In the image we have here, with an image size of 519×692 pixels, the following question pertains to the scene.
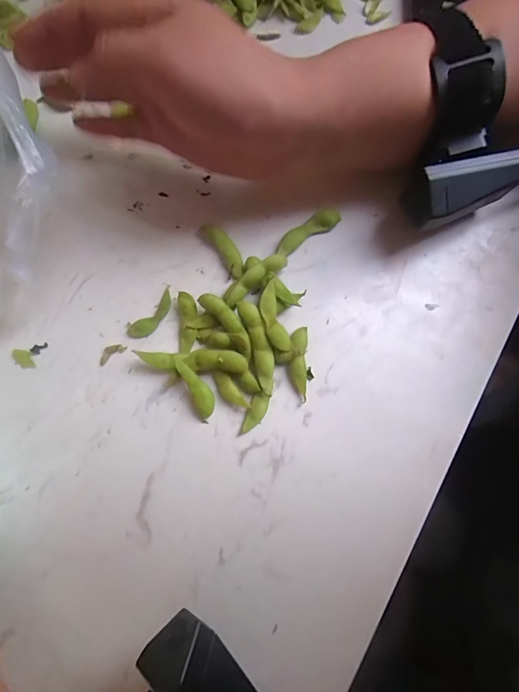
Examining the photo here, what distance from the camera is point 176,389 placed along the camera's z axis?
0.235 metres

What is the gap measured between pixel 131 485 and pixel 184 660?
98mm

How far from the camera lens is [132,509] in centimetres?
22.4

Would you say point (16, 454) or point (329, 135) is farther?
point (16, 454)

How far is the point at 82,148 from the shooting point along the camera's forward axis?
0.267m

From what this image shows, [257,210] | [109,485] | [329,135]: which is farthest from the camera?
[257,210]

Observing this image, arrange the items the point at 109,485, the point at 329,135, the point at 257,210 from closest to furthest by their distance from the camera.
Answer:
the point at 329,135
the point at 109,485
the point at 257,210

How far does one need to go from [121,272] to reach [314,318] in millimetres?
136

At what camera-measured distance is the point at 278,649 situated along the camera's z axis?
206 mm

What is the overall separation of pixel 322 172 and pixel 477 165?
0.090m

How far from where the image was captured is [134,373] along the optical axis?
0.778 ft

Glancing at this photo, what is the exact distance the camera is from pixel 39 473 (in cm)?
22.8

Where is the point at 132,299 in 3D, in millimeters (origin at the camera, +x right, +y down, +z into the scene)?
(-87, -32, 247)

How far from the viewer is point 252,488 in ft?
0.734

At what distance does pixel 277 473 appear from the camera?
0.225 metres

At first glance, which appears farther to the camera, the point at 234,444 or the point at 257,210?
the point at 257,210

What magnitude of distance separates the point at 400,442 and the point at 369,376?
0.149 feet

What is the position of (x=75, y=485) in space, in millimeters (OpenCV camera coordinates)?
(-116, 88, 227)

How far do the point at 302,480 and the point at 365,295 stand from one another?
12.8cm

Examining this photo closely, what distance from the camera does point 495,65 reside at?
0.613 ft

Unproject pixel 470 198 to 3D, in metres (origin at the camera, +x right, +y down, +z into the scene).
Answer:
(0.126, -0.088, 0.215)

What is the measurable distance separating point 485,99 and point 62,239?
0.892ft
